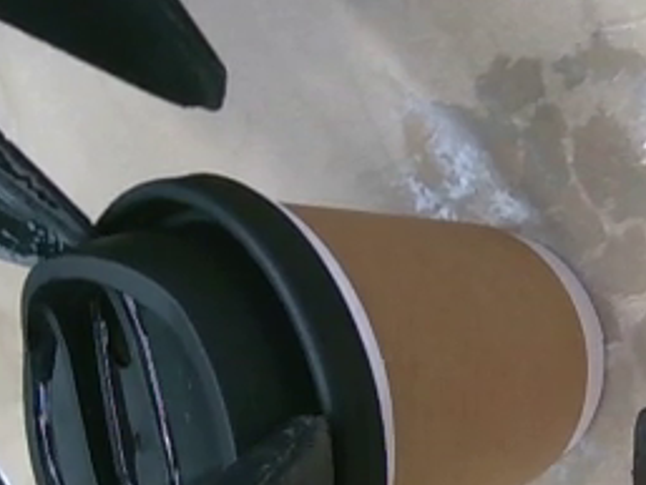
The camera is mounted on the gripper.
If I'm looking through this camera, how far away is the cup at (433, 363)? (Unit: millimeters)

170

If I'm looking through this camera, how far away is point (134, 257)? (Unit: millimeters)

159

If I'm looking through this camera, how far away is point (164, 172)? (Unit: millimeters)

343

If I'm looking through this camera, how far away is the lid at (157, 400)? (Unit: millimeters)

163

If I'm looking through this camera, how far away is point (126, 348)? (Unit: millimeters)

169

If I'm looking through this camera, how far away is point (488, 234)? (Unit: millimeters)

221

